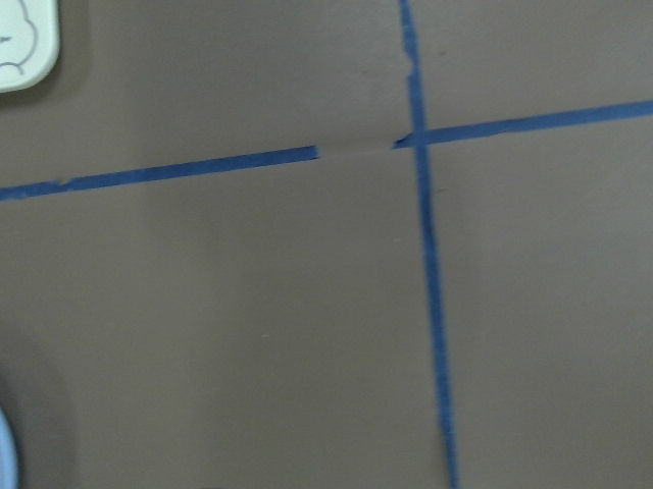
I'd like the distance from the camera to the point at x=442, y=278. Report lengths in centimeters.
32.6
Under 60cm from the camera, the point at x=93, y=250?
yes
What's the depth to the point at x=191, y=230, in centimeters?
34.2
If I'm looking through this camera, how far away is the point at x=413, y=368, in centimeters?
32.5
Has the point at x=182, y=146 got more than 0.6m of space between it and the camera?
no
